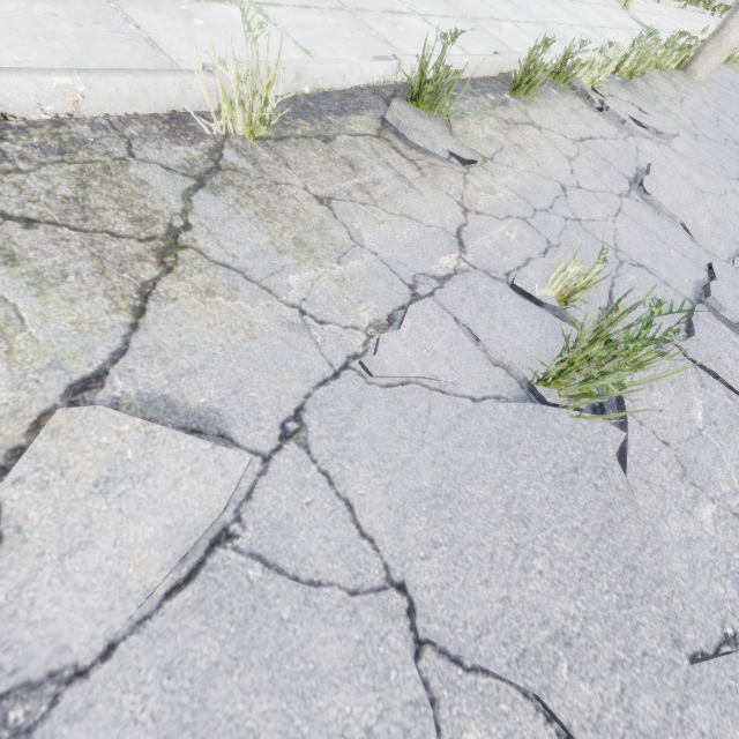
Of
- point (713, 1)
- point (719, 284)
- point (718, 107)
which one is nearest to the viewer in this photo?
point (719, 284)

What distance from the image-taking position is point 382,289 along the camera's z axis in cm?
163

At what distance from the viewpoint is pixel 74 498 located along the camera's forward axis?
883 mm

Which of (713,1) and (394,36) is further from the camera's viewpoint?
(713,1)

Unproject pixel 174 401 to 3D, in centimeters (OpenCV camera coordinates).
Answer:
(-59, 10, 111)

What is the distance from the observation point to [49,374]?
1.04 m

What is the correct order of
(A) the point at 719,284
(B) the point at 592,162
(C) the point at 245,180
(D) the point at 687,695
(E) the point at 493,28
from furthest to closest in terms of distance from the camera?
(E) the point at 493,28 → (B) the point at 592,162 → (A) the point at 719,284 → (C) the point at 245,180 → (D) the point at 687,695

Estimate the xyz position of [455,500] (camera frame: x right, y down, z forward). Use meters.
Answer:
(0.29, 0.43, 1.23)

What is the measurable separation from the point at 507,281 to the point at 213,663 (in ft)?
6.31

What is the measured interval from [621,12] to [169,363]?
43.6 feet

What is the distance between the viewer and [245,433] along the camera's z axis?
44.6 inches

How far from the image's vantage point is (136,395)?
109 cm

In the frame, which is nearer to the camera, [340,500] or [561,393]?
[340,500]

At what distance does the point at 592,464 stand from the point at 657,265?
79.3 inches

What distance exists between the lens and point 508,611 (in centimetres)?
108

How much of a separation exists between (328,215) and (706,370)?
2242mm

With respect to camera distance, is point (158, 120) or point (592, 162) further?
point (592, 162)

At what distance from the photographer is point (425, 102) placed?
2.61m

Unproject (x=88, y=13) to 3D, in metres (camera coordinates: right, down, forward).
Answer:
(-1.51, -1.91, 1.98)

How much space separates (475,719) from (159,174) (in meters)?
2.16

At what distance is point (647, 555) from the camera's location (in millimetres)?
1254

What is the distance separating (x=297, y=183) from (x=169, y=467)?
146cm

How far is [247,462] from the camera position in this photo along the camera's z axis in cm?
99
